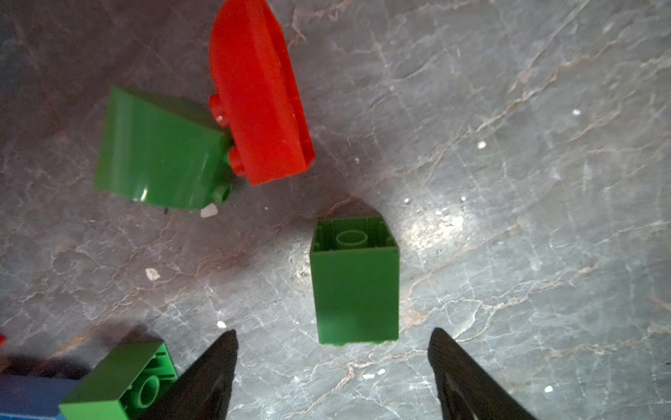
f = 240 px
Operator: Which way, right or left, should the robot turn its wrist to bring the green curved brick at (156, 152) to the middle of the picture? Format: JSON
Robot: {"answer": "left"}
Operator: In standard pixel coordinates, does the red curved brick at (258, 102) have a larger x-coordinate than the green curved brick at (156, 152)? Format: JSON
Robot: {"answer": "yes"}
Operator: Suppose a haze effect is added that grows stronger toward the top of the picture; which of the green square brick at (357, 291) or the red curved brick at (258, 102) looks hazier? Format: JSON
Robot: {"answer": "the red curved brick"}
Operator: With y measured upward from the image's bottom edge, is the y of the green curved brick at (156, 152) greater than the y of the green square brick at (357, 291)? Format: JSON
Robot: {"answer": "yes"}
